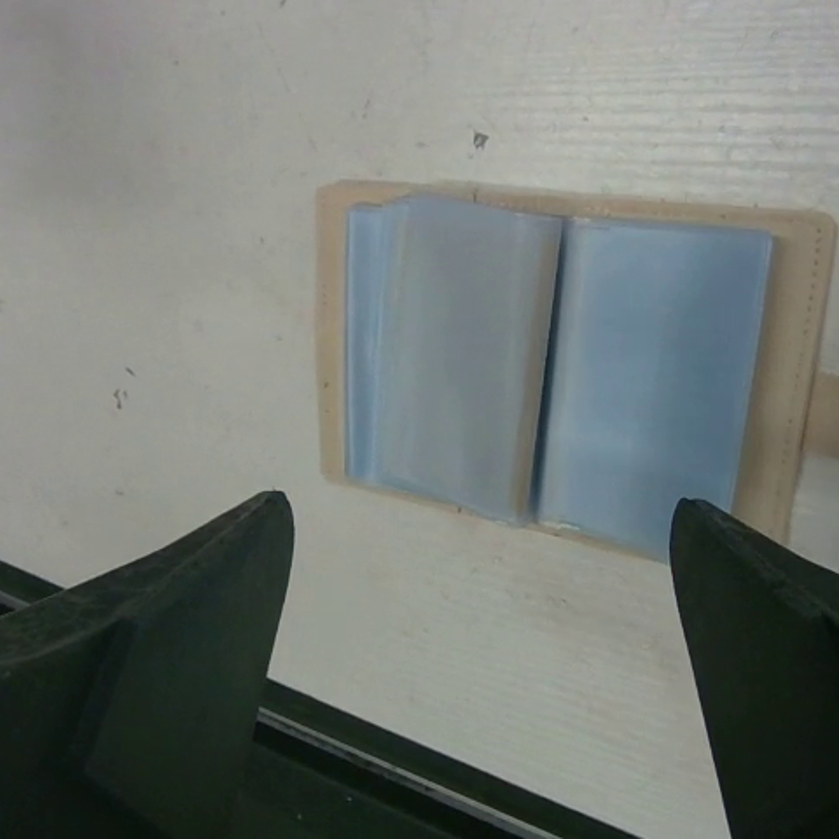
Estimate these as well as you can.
Dragging the credit cards at 651,374 to the right in the image: toward the centre or away from the centre?
Answer:
Away from the centre
Would the credit cards at 651,374 be right of centre in a horizontally flipped copy of this image?
Answer:
No
To push the card holder at 801,334 off the nearer of the photo's left and right edges, which side of it do I poke, left or right?
Answer:
Left
